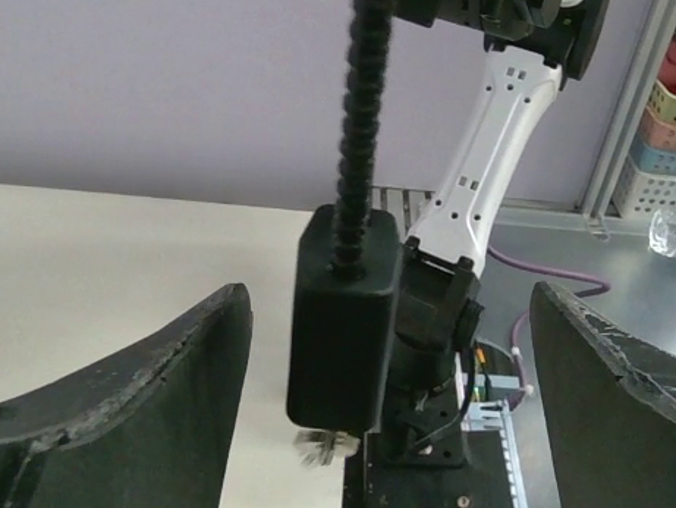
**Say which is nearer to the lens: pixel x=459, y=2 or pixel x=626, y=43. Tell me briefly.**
Closer: pixel x=459, y=2

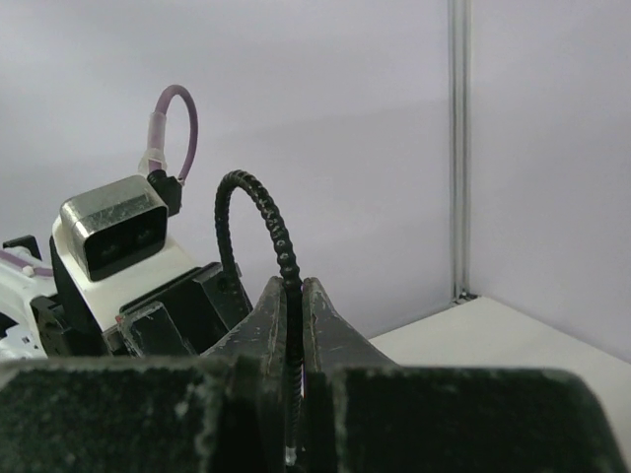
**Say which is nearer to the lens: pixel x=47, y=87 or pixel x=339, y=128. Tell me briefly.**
Closer: pixel x=47, y=87

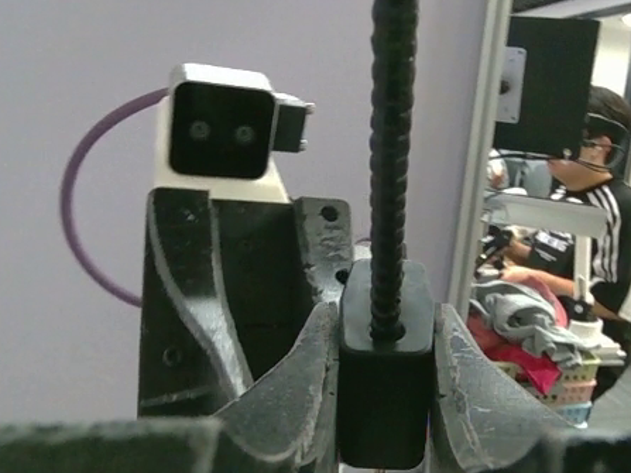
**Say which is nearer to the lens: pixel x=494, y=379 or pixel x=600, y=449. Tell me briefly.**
Closer: pixel x=600, y=449

